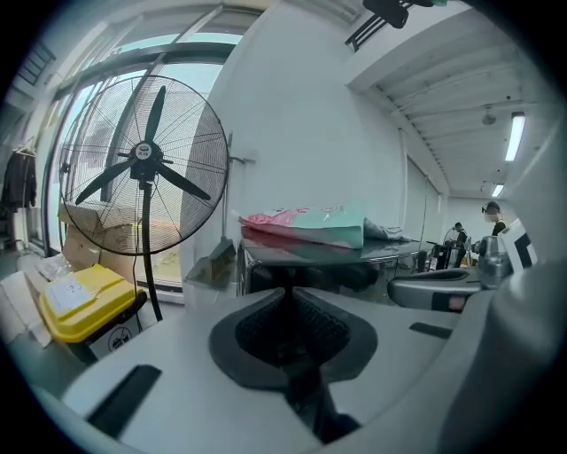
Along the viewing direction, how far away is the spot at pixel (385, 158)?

1224 mm.

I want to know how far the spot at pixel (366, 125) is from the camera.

1066 mm.

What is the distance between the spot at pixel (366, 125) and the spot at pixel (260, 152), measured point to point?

1192 mm.

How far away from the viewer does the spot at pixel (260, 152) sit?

764 mm.

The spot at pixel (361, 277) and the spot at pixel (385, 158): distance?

1741 mm.

